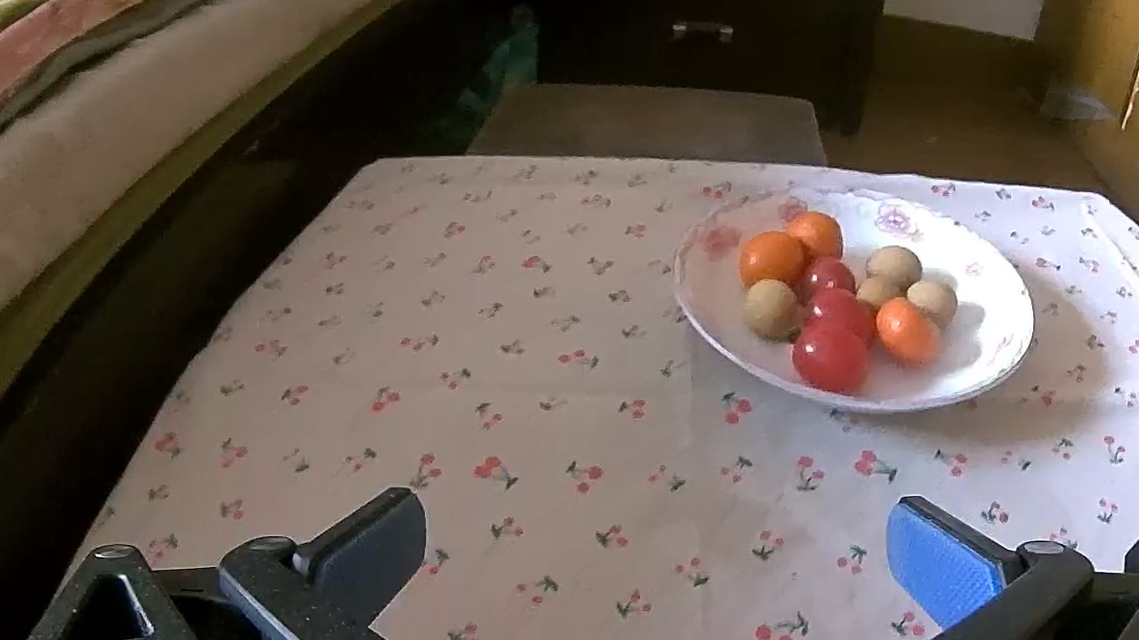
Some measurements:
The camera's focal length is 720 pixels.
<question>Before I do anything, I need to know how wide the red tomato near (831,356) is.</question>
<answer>35 millimeters</answer>
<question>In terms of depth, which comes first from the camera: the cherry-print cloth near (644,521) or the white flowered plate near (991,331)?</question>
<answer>The cherry-print cloth</answer>
